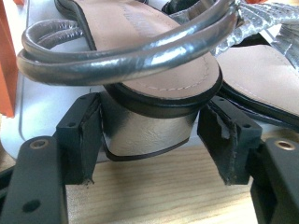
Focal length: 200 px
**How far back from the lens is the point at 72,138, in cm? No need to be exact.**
It's roughly 7 cm from the lens.

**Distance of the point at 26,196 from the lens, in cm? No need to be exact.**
Somewhere near 5 cm.

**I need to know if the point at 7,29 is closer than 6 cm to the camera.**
no

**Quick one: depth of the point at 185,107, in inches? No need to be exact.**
Estimated at 3 in.

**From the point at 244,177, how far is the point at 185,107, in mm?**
Somewhere around 38 mm.

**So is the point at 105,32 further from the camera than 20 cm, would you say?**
no

